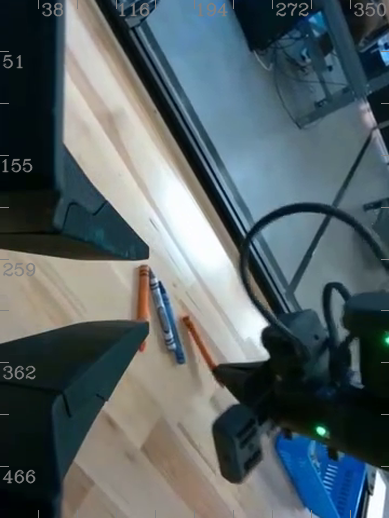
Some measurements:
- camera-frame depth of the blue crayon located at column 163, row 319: 14.4 inches
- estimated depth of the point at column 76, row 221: 2.4 inches
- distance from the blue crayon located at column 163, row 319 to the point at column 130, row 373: 2.6 inches
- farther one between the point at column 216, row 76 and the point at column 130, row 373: the point at column 216, row 76
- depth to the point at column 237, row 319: 18.3 inches
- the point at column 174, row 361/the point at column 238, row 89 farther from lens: the point at column 238, row 89
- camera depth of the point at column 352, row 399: 10.6 inches
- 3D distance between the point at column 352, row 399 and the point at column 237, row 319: 8.2 inches
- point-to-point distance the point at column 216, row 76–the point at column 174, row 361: 88.0 inches
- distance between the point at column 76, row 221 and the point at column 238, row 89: 102.5 inches
